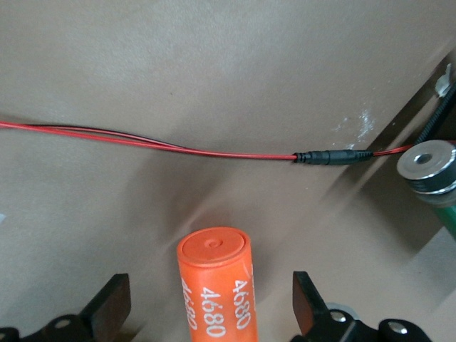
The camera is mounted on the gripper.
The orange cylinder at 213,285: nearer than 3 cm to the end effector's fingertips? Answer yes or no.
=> Yes
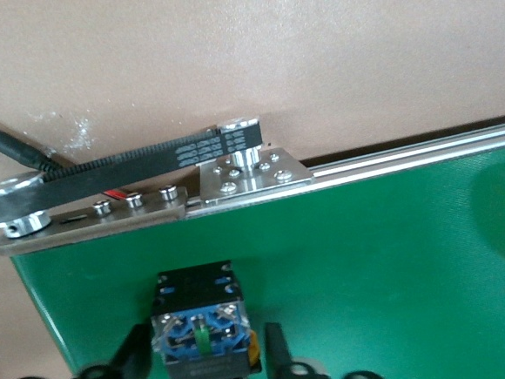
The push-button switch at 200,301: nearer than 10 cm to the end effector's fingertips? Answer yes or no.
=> Yes
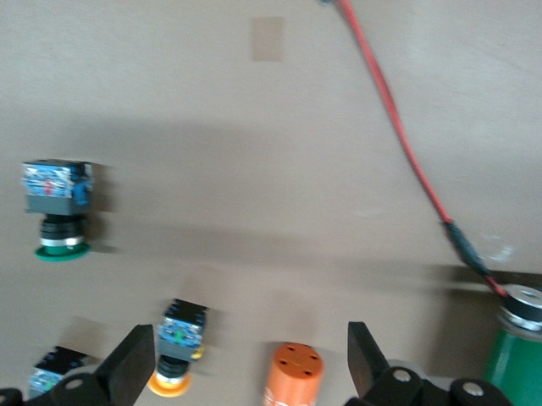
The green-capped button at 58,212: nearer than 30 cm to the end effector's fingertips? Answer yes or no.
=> Yes
